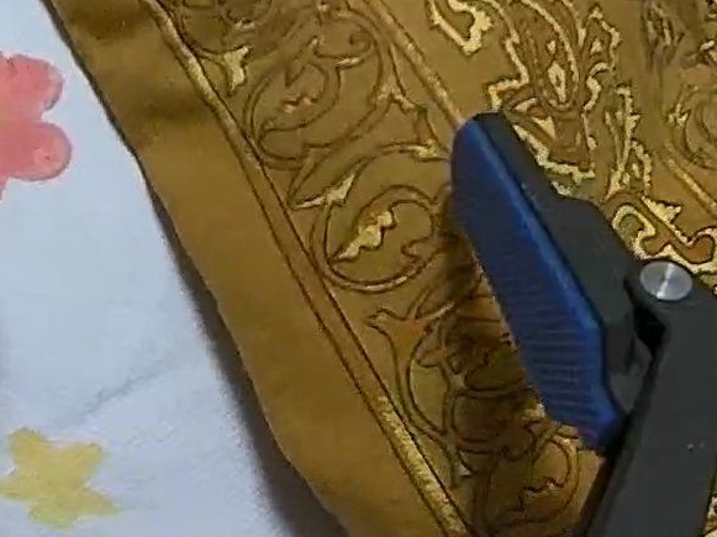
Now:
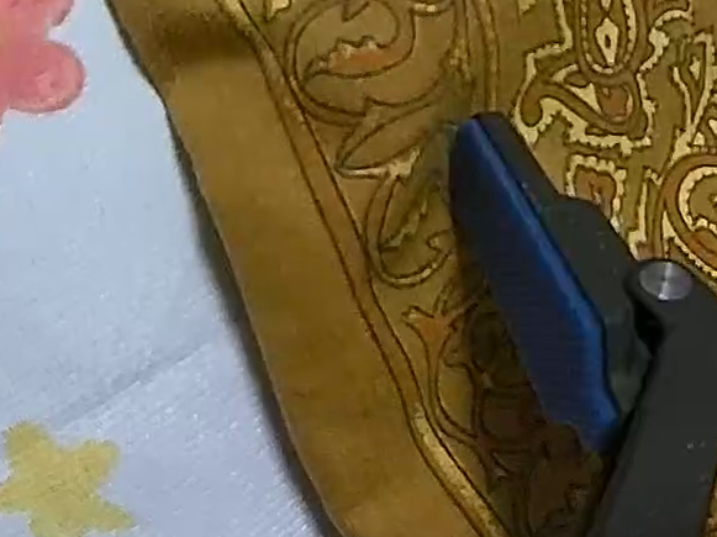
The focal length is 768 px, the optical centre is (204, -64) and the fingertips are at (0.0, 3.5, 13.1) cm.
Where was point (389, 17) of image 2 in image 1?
[319, 76]
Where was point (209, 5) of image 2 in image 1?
[183, 83]
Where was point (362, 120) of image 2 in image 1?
[303, 161]
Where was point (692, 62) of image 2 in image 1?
[617, 110]
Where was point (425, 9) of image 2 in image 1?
[348, 62]
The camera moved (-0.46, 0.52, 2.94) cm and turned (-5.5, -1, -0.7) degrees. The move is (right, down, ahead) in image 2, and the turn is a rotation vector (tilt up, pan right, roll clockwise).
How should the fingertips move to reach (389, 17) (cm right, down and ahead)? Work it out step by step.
Same point in image 1: (319, 76)
Lens distortion: small
With the camera's turn undone = (319, 76) rotated by (5.5, 1, 0.7) degrees = (330, 3)
Disparity in x = 330 - 389 = -59 px
Pixels from centre = 330 - 204 = 126 px
Depth = (focal length * move right - pixels from centre * move ahead) / disparity = (768 * (-0.46) - 126 * 2.94) / (-59) = (-353.28 - 370.44) / (-59) = -723.72 / (-59) = 12.3 cm
Right of the camera = (x - centre x) * depth / focal length = (389 - 204) * 12.3 / 768 = 3.0 cm
Down from the camera = (y - centre y) * depth / focal length = (17 - (-64)) * 12.3 / 768 = 1.3 cm
Offset = (right, down, depth) - fingertips = (3.0, 1.3, 12.3) - (0.0, 3.5, 13.1) = (3.0, -2.2, -0.8) cm
Would the fingertips close on that exact spot? no
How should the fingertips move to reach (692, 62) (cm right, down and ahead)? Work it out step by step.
Same point in image 1: (617, 110)
Lens distortion: too large to triangulate
Estimated depth: about 12.8 cm
Right of the camera: about 9.7 cm
Down from the camera: about 2.5 cm
Offset = (right, down, depth) - fingertips = (9.7, 2.5, 12.8) - (0.0, 3.5, 13.1) = (9.7, -1.0, -0.3) cm
Would the fingertips close on that exact spot? no
